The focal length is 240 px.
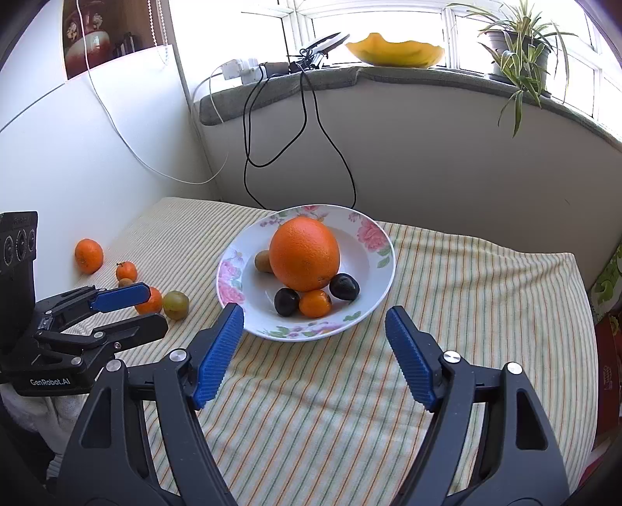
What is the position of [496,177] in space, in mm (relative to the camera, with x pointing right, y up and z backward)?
(332, 124, -325)

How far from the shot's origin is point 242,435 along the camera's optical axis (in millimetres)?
133

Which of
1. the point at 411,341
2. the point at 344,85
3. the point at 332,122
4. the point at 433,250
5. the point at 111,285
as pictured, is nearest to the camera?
the point at 411,341

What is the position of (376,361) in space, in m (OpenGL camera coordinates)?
(0.051, -0.092, -0.170)

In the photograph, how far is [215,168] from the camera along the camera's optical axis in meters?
0.606

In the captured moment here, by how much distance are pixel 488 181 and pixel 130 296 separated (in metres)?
0.537

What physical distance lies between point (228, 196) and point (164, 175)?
8.33 inches

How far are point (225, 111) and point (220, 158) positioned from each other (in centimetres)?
14.3

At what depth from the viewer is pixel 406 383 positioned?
150 millimetres

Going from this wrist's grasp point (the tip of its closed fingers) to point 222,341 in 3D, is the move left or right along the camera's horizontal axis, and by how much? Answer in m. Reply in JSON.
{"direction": "left", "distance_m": 0.037}

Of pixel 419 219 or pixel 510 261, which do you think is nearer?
pixel 510 261

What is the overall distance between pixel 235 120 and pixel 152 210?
0.279 meters

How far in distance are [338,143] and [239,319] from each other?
1.326 feet

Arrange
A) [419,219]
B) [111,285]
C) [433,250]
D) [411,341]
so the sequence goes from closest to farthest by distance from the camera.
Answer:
1. [411,341]
2. [433,250]
3. [111,285]
4. [419,219]

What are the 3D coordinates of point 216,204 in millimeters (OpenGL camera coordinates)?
(-172, 75, -403)

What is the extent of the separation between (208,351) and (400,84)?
1.375ft

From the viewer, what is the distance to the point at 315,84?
360 millimetres

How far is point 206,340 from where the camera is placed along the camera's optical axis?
81 millimetres

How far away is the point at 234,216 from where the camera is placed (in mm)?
357

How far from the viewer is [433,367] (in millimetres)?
65

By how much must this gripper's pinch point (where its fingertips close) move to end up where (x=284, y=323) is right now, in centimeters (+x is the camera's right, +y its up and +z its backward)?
(-2.4, -2.7, -6.0)

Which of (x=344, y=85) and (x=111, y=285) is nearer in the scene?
(x=111, y=285)

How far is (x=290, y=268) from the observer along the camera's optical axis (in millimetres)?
196

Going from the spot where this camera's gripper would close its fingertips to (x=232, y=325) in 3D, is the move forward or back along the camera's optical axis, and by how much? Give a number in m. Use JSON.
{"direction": "back", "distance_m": 0.031}

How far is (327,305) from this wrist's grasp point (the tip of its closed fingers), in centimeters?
6.6

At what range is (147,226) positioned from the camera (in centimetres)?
40.2

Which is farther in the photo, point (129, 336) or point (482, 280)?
point (482, 280)
